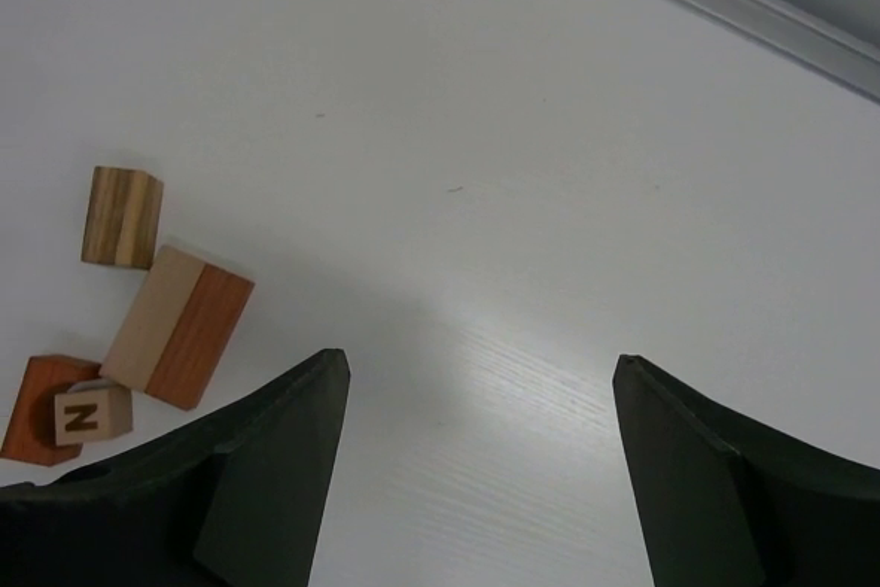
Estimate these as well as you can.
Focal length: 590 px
A graduated filter darkens the photo progressively toward its top edge. Which of the striped brown block @ (186, 309) or the small cube @ (124, 194) gets darkened more?
Options: the striped brown block | the small cube
Answer: the small cube
If the striped brown block @ (186, 309) were removed, would the number of items to the right of the gripper, from the camera's view, go down?
Options: yes | no
Answer: no
If the camera were rotated 180 degrees about its viewing axis, would the small cube @ (124, 194) appear to the left of the gripper?
Options: no | yes
Answer: no
With a gradient filter shading the lower part of the frame, which of the striped brown block @ (186, 309) or the small cube @ (124, 194) receives heavier shading?
Options: the small cube | the striped brown block
Answer: the striped brown block
